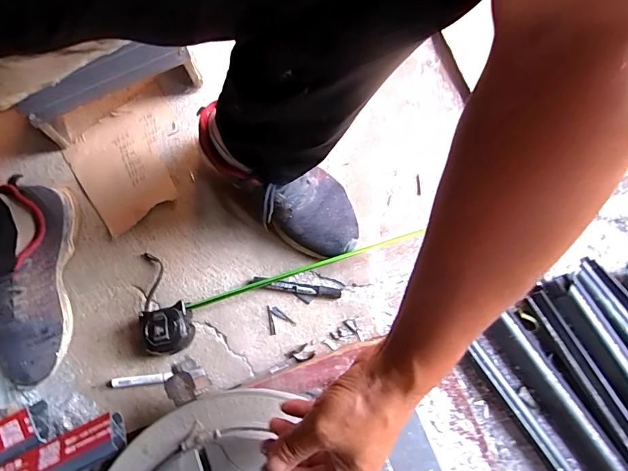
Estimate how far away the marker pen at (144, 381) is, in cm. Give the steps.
Opposite edges: (106, 384), (171, 377)
Real size across the line of sight ≈ 9.3 cm
Apparent size = sqrt((171 - 106)^2 + (384 - 377)^2) = 65 px
Focal length ≈ 390 px
Depth = focal length * real size / apparent size = 390 * 9.3 / 65 = 55.8 cm
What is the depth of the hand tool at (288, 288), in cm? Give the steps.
Opposite edges: (247, 282), (341, 295)
Real size across the line of sight ≈ 13.6 cm
Apparent size = sqrt((341 - 247)^2 + (295 - 282)^2) = 95 px
Depth = focal length * real size / apparent size = 390 * 13.6 / 95 = 55.8 cm
